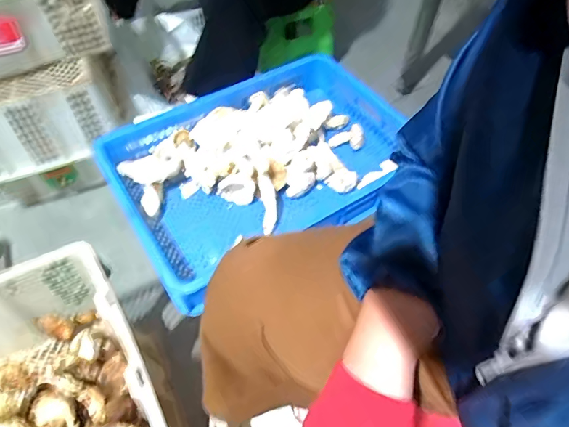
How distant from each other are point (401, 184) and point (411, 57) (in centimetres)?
107.4

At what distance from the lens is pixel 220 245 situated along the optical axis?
81.3cm

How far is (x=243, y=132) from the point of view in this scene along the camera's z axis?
2.823 ft

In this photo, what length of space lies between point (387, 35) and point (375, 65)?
14.9 centimetres

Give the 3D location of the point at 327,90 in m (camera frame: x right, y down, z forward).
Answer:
(0.108, -0.308, 1.035)

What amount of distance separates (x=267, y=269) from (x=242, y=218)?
1.463 feet

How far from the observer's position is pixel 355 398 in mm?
325

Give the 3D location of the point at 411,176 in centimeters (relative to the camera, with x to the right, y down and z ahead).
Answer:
(11.5, -3.3, 37.5)

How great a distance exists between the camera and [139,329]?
0.876 m

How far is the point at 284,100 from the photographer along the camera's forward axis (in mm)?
994

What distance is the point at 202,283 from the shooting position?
662 millimetres

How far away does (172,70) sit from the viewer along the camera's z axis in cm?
132.7

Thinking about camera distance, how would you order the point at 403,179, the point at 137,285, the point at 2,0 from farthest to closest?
the point at 137,285 → the point at 2,0 → the point at 403,179

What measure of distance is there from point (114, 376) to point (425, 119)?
1.612 feet

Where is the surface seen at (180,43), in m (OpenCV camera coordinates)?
(-0.336, -0.548, 1.334)

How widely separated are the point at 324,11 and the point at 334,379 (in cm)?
108.4

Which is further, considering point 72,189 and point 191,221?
point 72,189

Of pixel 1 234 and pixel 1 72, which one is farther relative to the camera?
pixel 1 234

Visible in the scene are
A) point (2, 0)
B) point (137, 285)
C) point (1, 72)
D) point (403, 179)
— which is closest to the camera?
point (403, 179)

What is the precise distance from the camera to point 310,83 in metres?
1.016

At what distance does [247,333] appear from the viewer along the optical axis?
0.412 meters

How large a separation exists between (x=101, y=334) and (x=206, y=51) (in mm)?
617

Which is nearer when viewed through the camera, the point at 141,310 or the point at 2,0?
the point at 2,0
